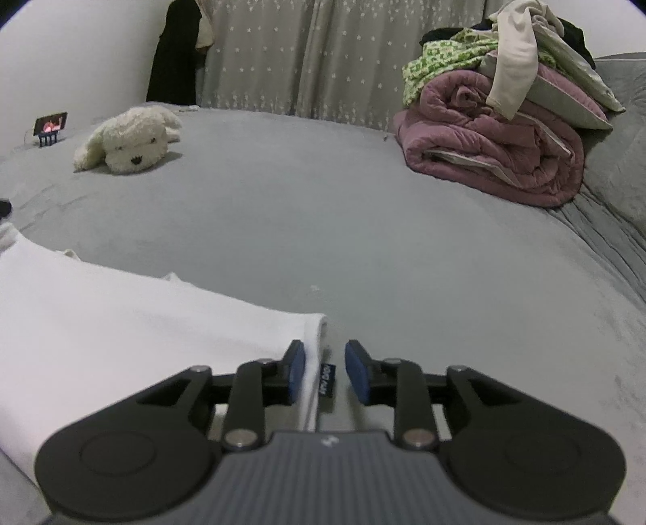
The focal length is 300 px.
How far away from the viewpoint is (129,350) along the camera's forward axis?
143 mm

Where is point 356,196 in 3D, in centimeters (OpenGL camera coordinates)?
(4.1, 12.3, -44.9)

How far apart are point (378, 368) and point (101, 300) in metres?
0.197

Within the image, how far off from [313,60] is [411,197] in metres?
2.120

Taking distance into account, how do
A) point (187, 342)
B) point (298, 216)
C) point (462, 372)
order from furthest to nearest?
point (298, 216) > point (187, 342) > point (462, 372)

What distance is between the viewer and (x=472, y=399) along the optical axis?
0.067 meters

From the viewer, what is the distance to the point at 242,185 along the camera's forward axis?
417 mm

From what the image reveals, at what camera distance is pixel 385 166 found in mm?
653

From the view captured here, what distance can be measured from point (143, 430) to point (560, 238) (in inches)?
27.46

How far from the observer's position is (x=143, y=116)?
0.396 metres

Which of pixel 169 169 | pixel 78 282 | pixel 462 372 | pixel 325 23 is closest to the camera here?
pixel 462 372

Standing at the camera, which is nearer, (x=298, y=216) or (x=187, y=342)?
(x=187, y=342)

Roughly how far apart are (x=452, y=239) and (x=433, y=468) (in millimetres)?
373

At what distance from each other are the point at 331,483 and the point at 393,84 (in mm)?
2536

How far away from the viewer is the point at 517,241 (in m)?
0.425

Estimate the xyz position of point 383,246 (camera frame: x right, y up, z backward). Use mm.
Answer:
(60, 33, -328)

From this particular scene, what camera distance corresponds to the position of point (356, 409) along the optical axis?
0.529ft

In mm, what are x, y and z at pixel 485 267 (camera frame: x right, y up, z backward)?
(189, 10, -328)

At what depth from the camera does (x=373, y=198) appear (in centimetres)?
45.6

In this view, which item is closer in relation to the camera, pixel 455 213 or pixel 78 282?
pixel 78 282

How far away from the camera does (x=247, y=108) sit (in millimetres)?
2230

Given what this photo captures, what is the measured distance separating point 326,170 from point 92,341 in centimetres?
49.7
